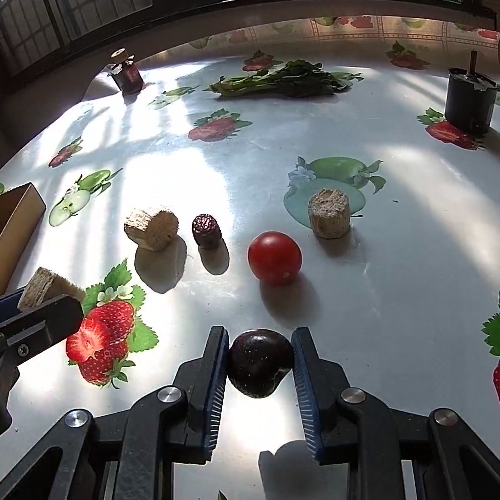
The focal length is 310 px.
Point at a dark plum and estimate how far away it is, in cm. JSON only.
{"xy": [260, 361], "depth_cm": 10.5}
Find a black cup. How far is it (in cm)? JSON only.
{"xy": [469, 101], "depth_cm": 23.5}
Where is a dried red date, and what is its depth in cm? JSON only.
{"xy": [206, 230], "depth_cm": 20.1}
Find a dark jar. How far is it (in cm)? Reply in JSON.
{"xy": [128, 71], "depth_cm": 52.8}
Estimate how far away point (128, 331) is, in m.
0.18
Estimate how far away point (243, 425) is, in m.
0.13
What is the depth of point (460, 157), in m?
0.23
